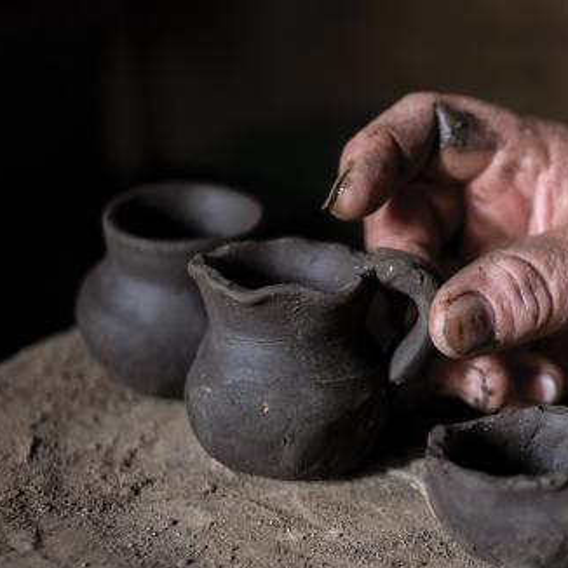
Determine whether the unfired clay pottery at pixel 298,354 is wider than 3.4 centimetres. yes
How far back from the lens is the unfired clay pottery at pixel 298,354? A rough figure will do. Write numbers in words. fifty-seven centimetres
